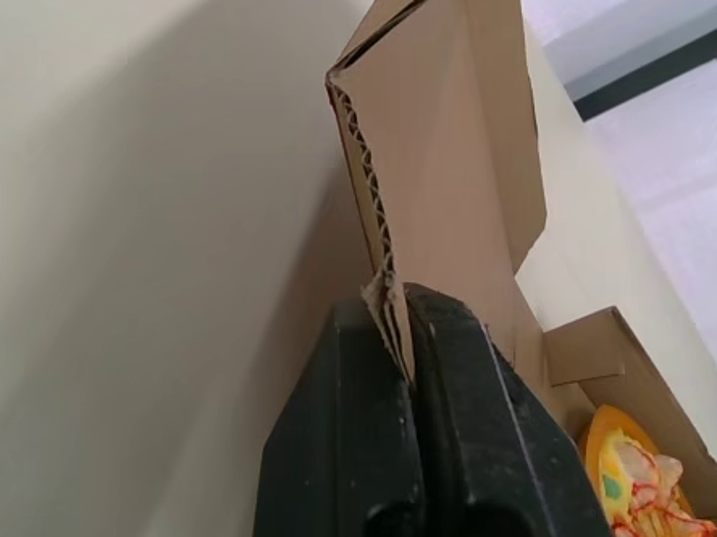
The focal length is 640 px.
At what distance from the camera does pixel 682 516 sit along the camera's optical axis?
11.85 inches

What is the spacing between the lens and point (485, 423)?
64mm

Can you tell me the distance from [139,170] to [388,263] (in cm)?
7.5

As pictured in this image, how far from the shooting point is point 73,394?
9.7 centimetres

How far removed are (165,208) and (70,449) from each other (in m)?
0.054

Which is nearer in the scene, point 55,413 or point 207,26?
point 55,413

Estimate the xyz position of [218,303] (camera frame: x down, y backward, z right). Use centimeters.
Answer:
(0.7, -13.1, -2.9)

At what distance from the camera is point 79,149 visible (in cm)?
11.8

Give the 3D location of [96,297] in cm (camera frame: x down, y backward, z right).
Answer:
(0.5, -10.8, -4.5)

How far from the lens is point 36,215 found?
10.5 cm

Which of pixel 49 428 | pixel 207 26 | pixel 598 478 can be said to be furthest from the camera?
pixel 598 478

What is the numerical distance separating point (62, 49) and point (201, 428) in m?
0.081

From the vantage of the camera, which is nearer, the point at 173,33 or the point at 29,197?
the point at 29,197

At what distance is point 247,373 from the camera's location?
0.129m

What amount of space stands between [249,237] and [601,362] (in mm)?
197

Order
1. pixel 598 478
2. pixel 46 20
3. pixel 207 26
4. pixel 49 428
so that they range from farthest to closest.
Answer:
pixel 598 478
pixel 207 26
pixel 46 20
pixel 49 428

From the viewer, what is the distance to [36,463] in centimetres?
8.9

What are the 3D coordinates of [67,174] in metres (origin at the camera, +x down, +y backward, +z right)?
(-0.017, -0.113, -0.053)

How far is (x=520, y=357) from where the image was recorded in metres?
0.269

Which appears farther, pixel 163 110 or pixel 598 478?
pixel 598 478

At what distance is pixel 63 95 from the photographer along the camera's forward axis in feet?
0.393

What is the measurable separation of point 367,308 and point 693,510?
368 millimetres

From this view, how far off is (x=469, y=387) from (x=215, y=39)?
139 millimetres
